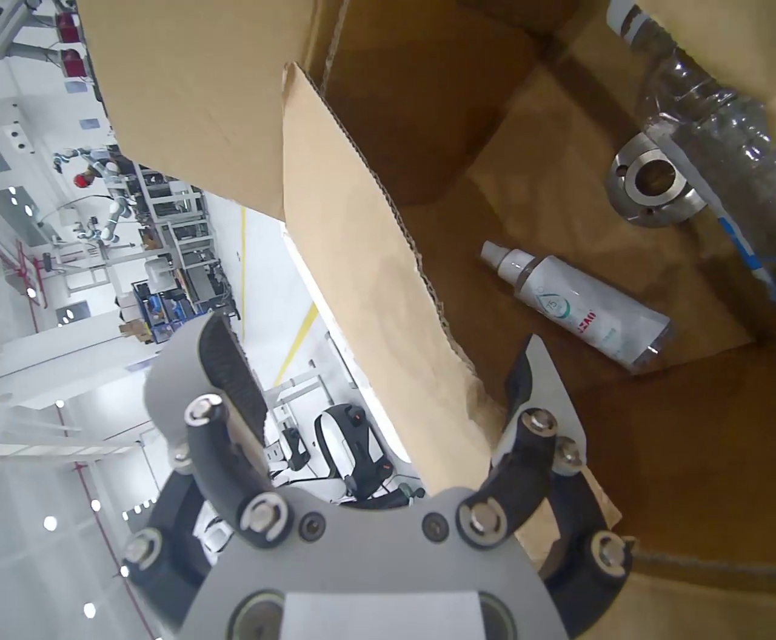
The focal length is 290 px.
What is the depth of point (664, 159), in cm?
14.8
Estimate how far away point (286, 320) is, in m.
3.060
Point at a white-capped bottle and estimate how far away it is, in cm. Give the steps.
Pixel: (607, 319)
Opposite edges: (557, 323), (584, 273)
Size in pixels = sqrt((584 - 557)^2 + (323 - 273)^2) = 57 px
Physical size ≈ 3.8 cm
Depth = focal length * physical size / size in pixels = 290 * 3.8 / 57 = 19.3 cm
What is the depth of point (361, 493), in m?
1.925
